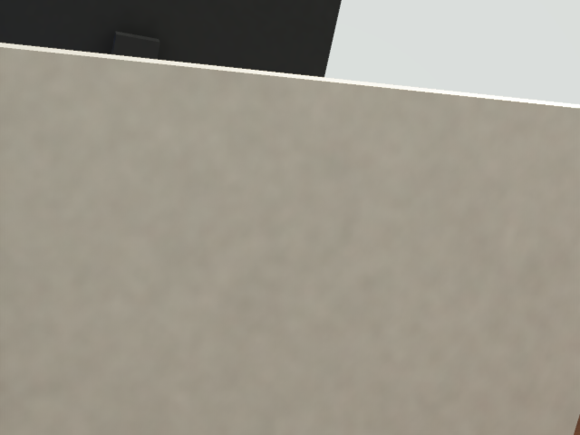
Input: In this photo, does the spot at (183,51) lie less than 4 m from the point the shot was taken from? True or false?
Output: True.
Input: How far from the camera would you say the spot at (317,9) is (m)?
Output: 1.54 m.
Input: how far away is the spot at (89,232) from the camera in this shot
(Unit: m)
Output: 1.12 m.
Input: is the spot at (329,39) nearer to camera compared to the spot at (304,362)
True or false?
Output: False.
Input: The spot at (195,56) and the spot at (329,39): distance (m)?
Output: 0.18 m.
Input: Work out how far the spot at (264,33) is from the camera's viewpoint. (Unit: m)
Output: 1.54 m.
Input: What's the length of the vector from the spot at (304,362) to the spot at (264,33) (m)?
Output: 0.45 m.
